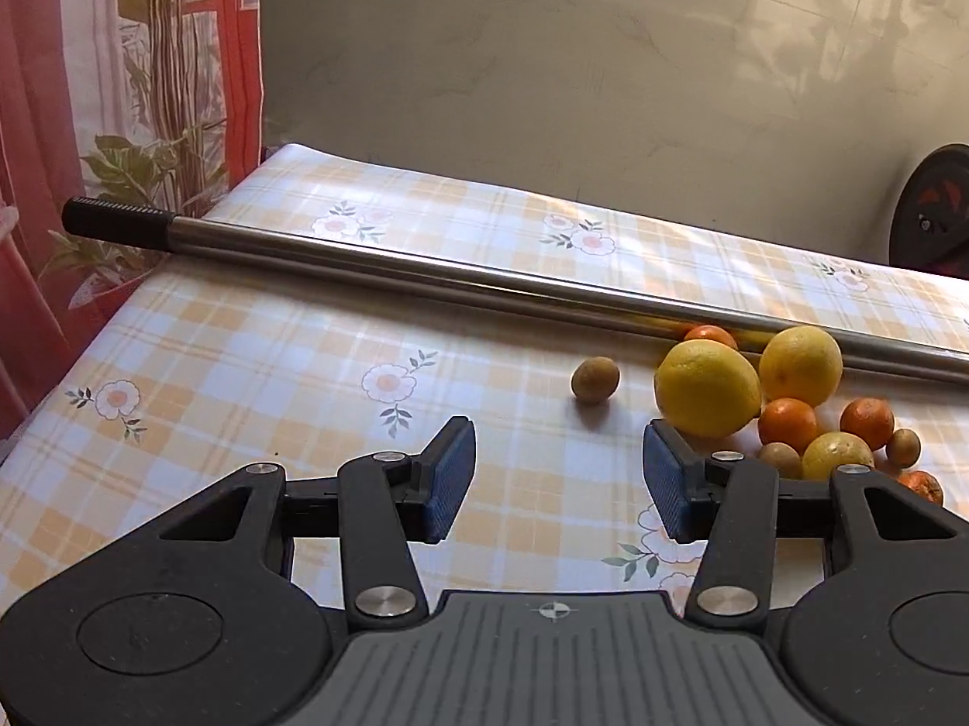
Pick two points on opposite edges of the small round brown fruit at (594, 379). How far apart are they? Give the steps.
Actual size: about 3.0 cm
Opposite edges: (577, 397), (613, 361)
Size in the image = sqrt((613 - 577)^2 + (397 - 361)^2) = 51 px
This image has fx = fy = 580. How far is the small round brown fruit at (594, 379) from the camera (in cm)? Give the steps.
Depth = focal length * actual size / size in the image = 580 * 3.0 / 51 = 34.1 cm
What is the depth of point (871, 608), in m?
0.053
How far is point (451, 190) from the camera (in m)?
0.535
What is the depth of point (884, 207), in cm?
154.5
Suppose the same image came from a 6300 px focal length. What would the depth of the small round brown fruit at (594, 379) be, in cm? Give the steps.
Depth = focal length * actual size / size in the image = 6300 * 3.0 / 51 = 370.6 cm
